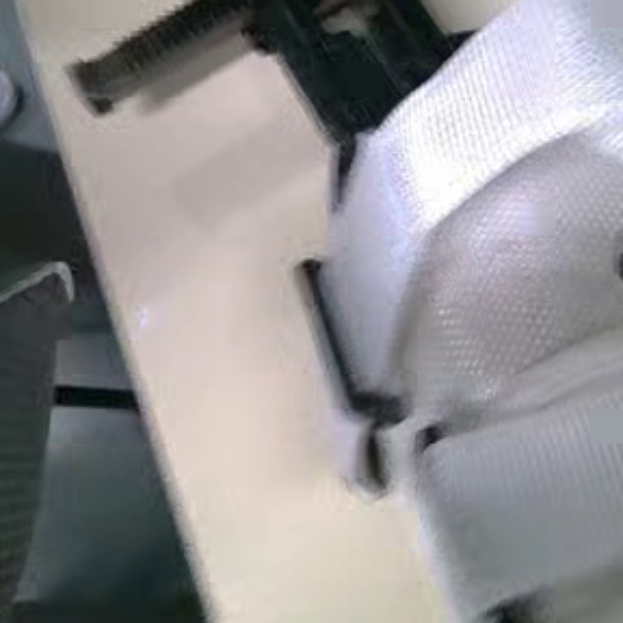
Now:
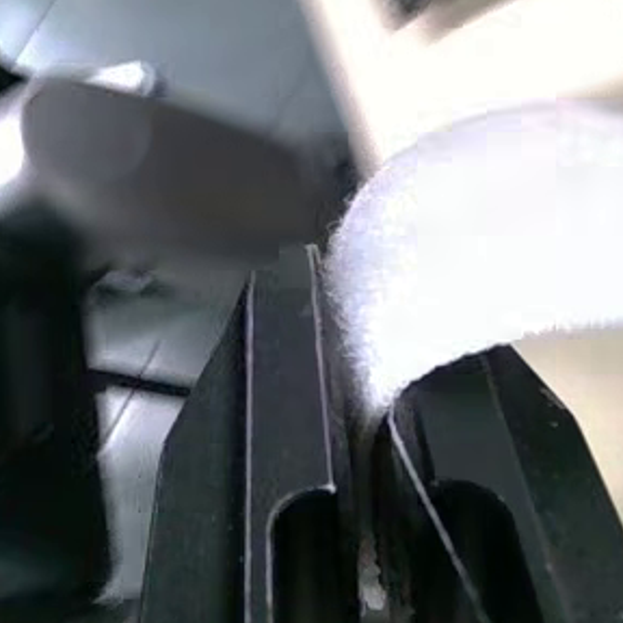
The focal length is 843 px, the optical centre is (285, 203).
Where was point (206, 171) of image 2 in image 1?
[10, 212]
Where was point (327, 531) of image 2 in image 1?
on the gripper
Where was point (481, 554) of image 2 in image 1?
on the gripper
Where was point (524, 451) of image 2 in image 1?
on the gripper
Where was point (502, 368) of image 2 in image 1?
on the gripper
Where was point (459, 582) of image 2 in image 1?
on the gripper
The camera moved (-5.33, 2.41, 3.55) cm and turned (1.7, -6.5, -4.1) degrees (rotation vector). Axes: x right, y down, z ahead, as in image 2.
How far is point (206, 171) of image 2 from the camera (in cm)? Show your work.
Match in image 1: (10, 212)
Lens distortion: small
Corrected for the turn = (10, 212) rotated by (-1.7, 6.5, 4.1) degrees = (111, 221)
Parallax in x = 111 - 206 = -95 px
Pixels from centre = 111 - 285 = -174 px
Depth = (focal length × move right - pixels from centre × move ahead) / parallax = (843 × (-5.33) - (-174) × 3.55) / (-95) = (-4493.19 - (-617.7)) / (-95) = -3875.49 / (-95) = 40.8 cm
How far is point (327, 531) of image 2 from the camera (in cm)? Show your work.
Match in image 1: it moves with the camera, so can't triangulate
Depth ≈ 6.2 cm
